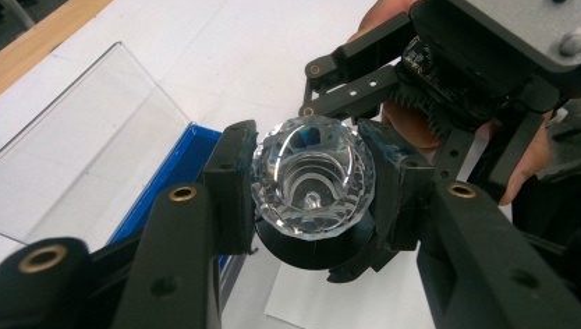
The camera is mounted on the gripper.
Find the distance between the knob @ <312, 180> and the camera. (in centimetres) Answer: 10.1 centimetres
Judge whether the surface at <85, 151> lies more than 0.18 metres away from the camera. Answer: yes
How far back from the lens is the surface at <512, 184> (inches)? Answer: 5.2 inches
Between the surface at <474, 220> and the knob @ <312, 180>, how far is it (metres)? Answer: 0.048 metres
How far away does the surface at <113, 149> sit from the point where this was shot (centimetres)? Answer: 27.5 centimetres
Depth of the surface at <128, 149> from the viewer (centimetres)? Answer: 27.4 centimetres
